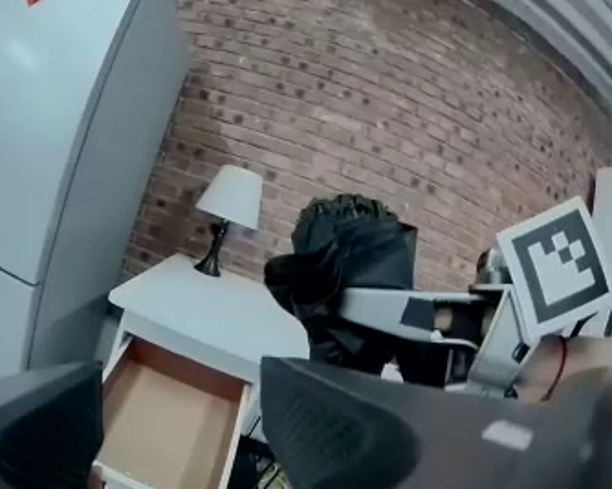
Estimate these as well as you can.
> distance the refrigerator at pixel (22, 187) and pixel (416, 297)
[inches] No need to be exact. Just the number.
25
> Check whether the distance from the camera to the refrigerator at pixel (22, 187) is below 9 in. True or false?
false
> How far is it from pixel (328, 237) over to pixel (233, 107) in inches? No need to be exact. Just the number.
38
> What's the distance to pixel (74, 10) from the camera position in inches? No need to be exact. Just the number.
12
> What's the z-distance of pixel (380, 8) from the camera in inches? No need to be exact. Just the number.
44
